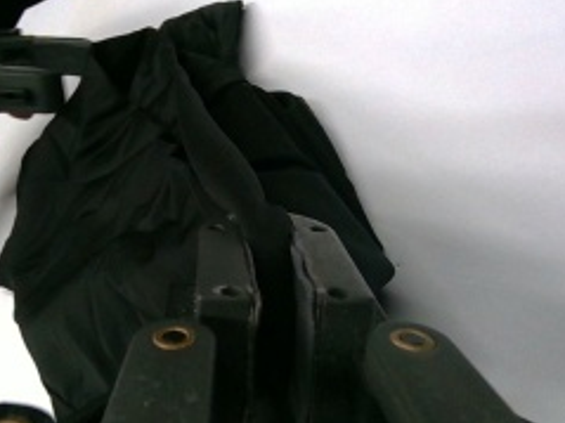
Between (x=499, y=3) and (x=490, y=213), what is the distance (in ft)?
0.26

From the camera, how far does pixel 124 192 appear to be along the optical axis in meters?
0.26

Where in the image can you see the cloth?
(135, 171)

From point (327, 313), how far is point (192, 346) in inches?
0.84

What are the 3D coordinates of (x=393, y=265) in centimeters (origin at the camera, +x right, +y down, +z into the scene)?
(3.3, 1.7, 16.3)

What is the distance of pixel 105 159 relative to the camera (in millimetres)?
280

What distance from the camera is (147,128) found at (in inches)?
10.66

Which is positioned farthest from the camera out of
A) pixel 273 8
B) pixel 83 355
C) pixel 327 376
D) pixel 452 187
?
pixel 273 8

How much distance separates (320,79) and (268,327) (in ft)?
0.51

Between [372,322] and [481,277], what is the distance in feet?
0.26

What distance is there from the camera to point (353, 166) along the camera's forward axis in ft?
0.63

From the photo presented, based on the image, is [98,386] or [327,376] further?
[98,386]

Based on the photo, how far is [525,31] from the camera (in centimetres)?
17.6

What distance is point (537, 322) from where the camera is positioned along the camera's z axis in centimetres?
13.5

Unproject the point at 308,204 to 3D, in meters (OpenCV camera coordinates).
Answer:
(0.008, -0.002, 0.176)

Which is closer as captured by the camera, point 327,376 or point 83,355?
point 327,376

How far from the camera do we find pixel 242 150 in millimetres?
202

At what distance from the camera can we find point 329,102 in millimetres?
216
